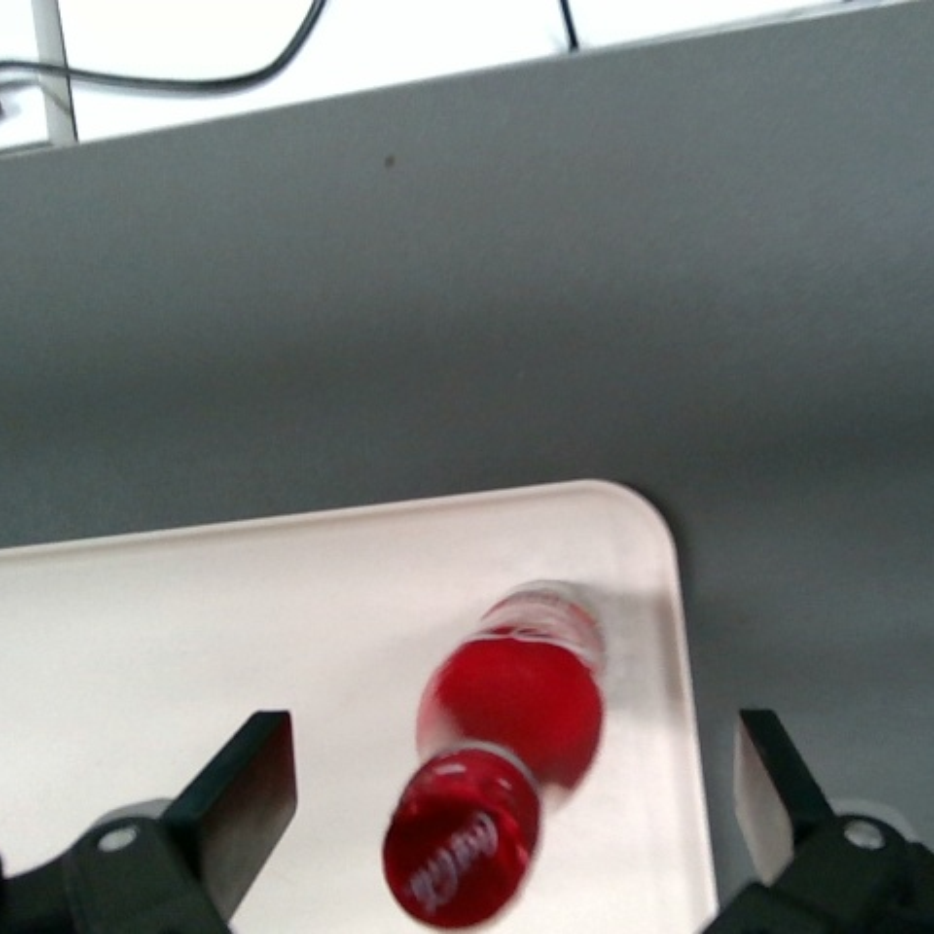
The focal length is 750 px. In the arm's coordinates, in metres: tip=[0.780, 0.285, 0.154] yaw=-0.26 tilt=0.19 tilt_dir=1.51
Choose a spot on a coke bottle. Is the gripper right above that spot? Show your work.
Coke bottle: pixel (516, 713)
Spot straight below the gripper: (527, 670)
Offset right in the image ≈ -0.003 m
Offset up in the image ≈ -0.010 m
Image right, in the arm's axes = (cos(yaw), sin(yaw)) = (cos(-0.26), sin(-0.26)) = (0.966, -0.257)
Image up, in the arm's axes = (-sin(yaw), cos(yaw)) = (0.257, 0.966)
Move = offset right * image right + offset up * image up = -0.003 * (0.966, -0.257) + (-0.010) * (0.257, 0.966) = (-0.005, -0.009) m
New position = tip + move = (0.780, 0.285) + (-0.005, -0.009) = (0.775, 0.276) m
Distance to move = sqrt((-0.005)^2 + (-0.009)^2) = 0.010 m
Lined up (within 0.02 m)? 0.010 < 0.02, so yes
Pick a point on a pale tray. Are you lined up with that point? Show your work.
Pale tray: pixel (215, 641)
Spot straight below the gripper: (527, 670)
Offset right in the image ≈ -0.141 m
Offset up in the image ≈ -0.008 m (as if seen from straight overhead; perspective puts the point's pixel above the landing spot)
Image right, in the arm's axes = (cos(yaw), sin(yaw)) = (cos(-0.26), sin(-0.26)) = (0.966, -0.257)
Image up, in the arm's axes = (-sin(yaw), cos(yaw)) = (0.257, 0.966)
Move = offset right * image right + offset up * image up = -0.141 * (0.966, -0.257) + (-0.008) * (0.257, 0.966) = (-0.138, 0.029) m
New position = tip + move = (0.780, 0.285) + (-0.138, 0.029) = (0.642, 0.314) m
Distance to move = sqrt((-0.138)^2 + 0.029^2) = 0.141 m
Lined up (within 0.02 m)? 0.141 >= 0.02, so no
